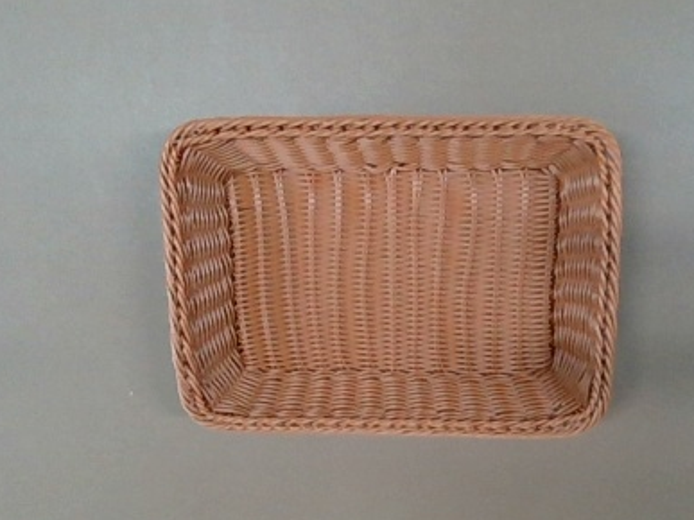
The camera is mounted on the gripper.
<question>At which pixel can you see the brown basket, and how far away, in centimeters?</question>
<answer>(391, 128), 52.3 cm</answer>
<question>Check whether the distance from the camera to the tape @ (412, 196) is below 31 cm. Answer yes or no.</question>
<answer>not found</answer>
